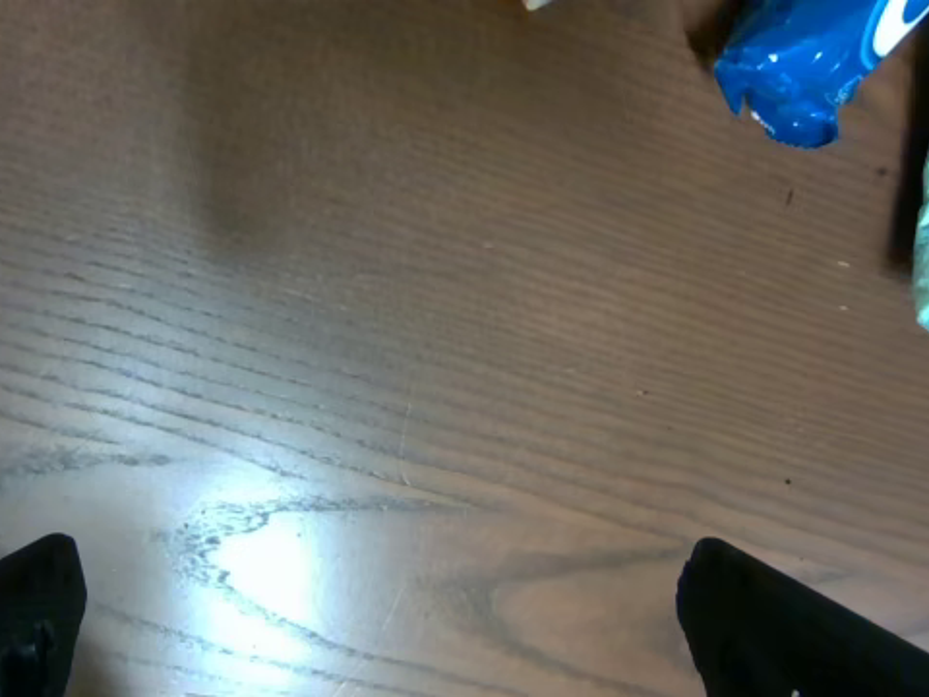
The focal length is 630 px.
The horizontal offset in the image from the tool tip to the blue biscuit packet is thirteen centimetres right.
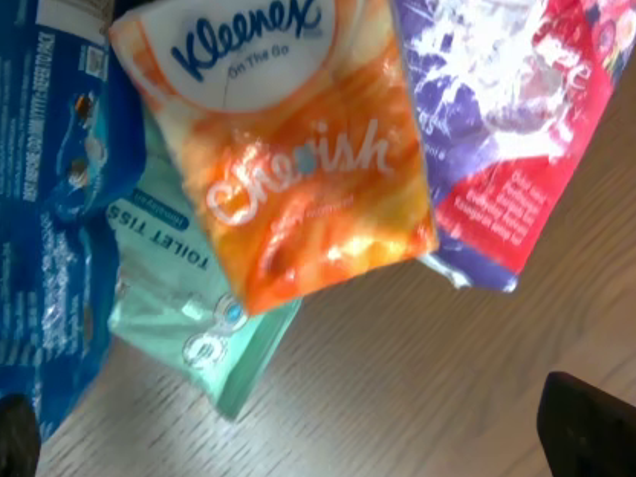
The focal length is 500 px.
The horizontal offset in the image from the tool tip to the green packet located at (x=179, y=317) is three centimetres left.
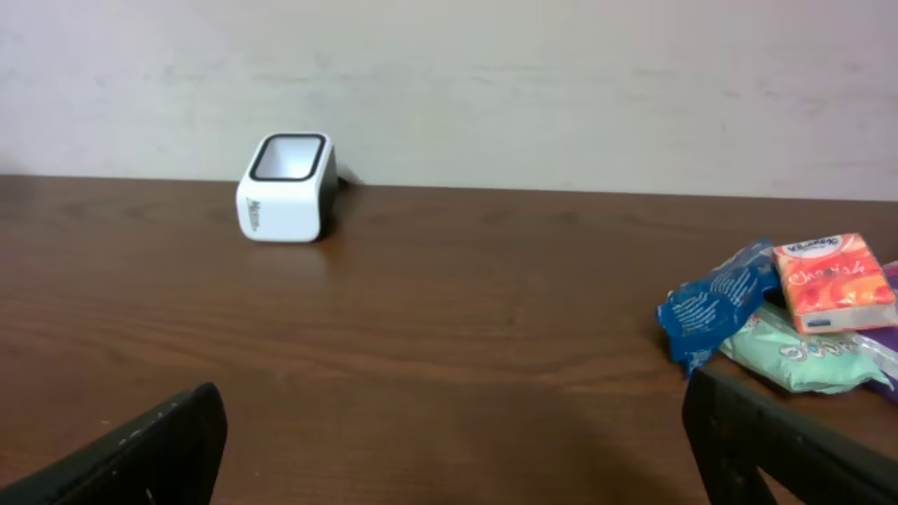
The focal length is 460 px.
The horizontal offset in the image from the tool tip to the orange pack is twenty-seven centimetres right.
